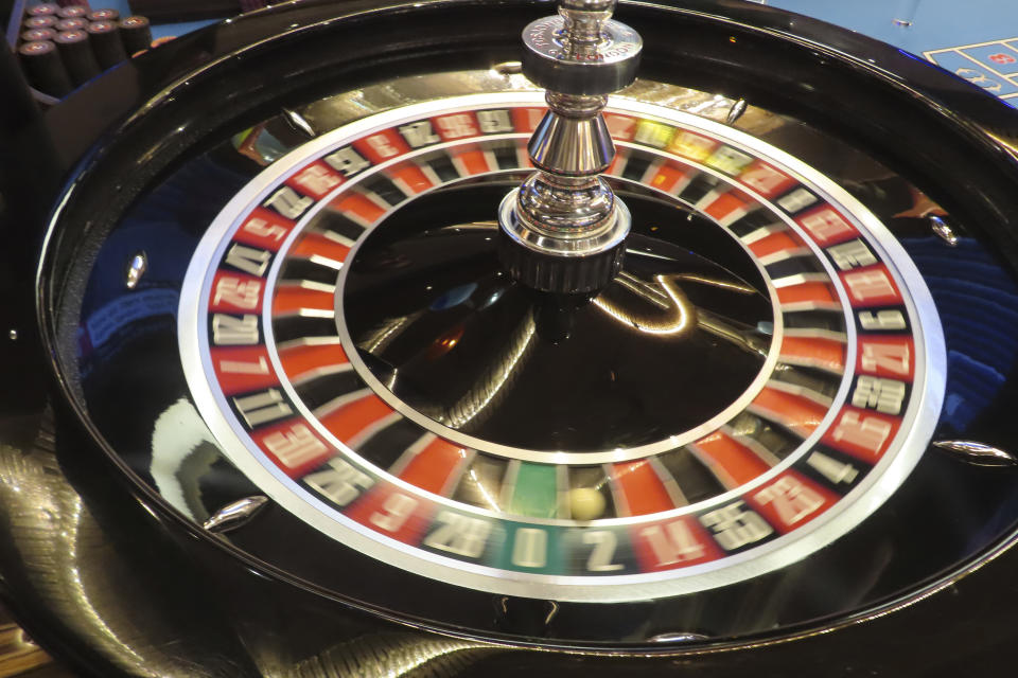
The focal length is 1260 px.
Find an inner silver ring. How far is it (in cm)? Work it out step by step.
Pixel: (555, 455)
Opposite edges: (345, 350), (758, 391)
Apparent span = sqrt((758 - 345)^2 + (391 - 350)^2) = 415 px
Physical span: about 29.0 cm
Distance = focal length * physical span / apparent span = 1260 * 29.0 / 415 = 88.0 cm
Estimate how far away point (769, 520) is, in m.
0.82
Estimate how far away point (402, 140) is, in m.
1.19
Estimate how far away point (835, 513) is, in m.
0.82
